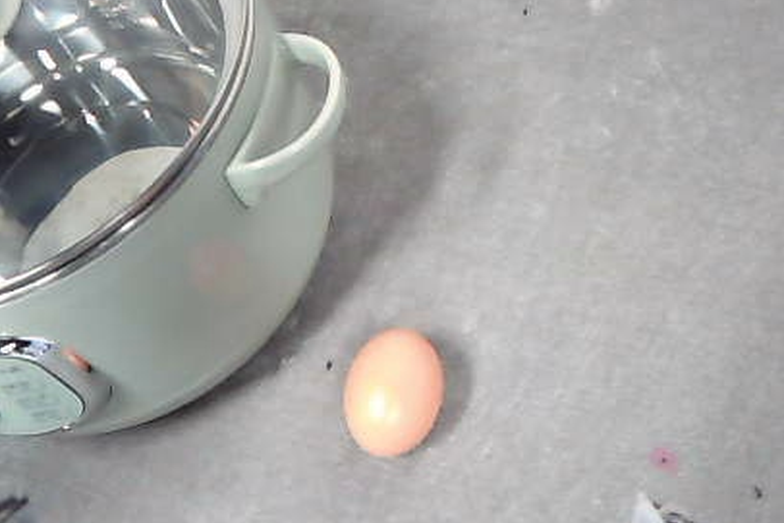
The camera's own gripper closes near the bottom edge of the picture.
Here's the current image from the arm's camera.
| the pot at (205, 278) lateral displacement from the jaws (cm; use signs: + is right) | -6.0 |
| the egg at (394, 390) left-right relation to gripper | right |
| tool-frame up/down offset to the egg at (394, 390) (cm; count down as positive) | 7.6 |
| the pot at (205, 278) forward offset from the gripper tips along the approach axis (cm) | 22.7 |
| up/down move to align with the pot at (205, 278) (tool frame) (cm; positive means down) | 2.8 |
